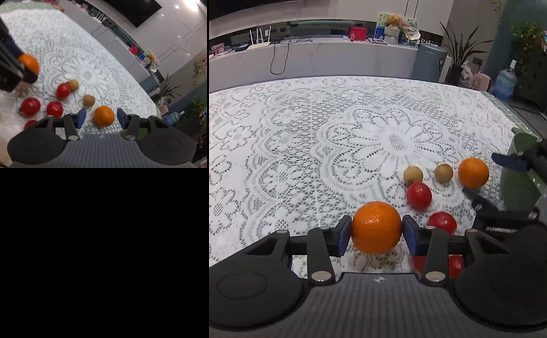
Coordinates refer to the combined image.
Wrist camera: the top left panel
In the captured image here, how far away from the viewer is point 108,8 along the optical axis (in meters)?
1.39

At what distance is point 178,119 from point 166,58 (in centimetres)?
148.1

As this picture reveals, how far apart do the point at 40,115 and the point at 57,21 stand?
0.43 meters

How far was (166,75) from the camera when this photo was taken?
173.1cm

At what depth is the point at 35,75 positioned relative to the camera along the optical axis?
116mm

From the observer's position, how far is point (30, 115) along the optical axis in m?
0.11

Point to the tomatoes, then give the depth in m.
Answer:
[30,106], 0.110 m

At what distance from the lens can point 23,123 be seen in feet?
0.35

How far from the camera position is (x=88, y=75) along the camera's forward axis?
0.914 feet

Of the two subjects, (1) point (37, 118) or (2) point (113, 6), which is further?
(2) point (113, 6)

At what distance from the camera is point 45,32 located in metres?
0.25

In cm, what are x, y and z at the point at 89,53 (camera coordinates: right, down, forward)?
(-4.9, -12.8, 35.6)

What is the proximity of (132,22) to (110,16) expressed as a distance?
432 mm

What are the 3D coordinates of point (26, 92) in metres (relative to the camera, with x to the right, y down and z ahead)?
(-0.135, 0.010, 0.134)

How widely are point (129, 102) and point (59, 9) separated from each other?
6.589 ft

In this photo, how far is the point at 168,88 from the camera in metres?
1.71

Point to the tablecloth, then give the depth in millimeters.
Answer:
[54,42], 252 millimeters

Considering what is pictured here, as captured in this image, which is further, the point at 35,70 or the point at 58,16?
the point at 58,16

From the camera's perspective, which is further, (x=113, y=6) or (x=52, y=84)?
(x=113, y=6)
